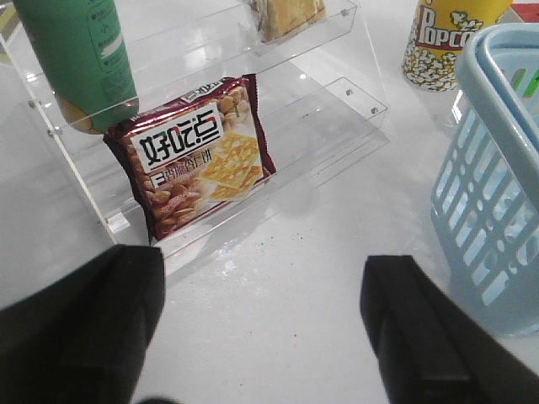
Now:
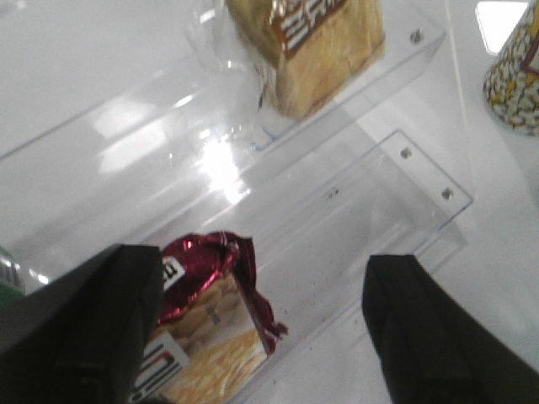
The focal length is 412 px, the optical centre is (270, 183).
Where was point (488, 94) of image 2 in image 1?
[403, 69]
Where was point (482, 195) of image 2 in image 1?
[400, 119]
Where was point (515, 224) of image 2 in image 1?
[420, 132]
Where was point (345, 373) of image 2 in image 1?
[312, 198]
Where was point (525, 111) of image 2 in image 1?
[423, 72]
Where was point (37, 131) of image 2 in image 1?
hidden
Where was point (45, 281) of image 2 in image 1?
hidden
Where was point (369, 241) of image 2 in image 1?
[328, 139]
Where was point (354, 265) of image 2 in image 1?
[318, 150]
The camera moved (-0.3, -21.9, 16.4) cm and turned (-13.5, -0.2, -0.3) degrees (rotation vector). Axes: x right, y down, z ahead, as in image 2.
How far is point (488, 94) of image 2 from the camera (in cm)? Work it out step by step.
Match in image 1: (403, 69)
Lens distortion: small
Corrected for the turn = (403, 69) rotated by (13.5, 0.2, 0.3) degrees = (419, -44)
Disparity in y = -44 - 94 = -138 px
Pixels from centre = -44 - 183 = -227 px
Depth = (focal length * move down - pixels from centre * move ahead) / disparity = (412 * (-21.9) - (-227) * 16.4) / (-138) = (-9022.8 - (-3722.8)) / (-138) = -5300 / (-138) = 38.4 cm
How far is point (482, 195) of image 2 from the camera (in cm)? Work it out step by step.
Match in image 1: (400, 119)
Lens distortion: small
Corrected for the turn = (400, 119) rotated by (13.5, 0.2, 0.3) degrees = (411, 14)
Disparity in y = 14 - 195 = -181 px
Pixels from centre = 14 - 183 = -169 px
Depth = (focal length * move down - pixels from centre * move ahead) / disparity = (412 * (-21.9) - (-169) * 16.4) / (-181) = (-9022.8 - (-2771.6)) / (-181) = -6251.2 / (-181) = 34.5 cm
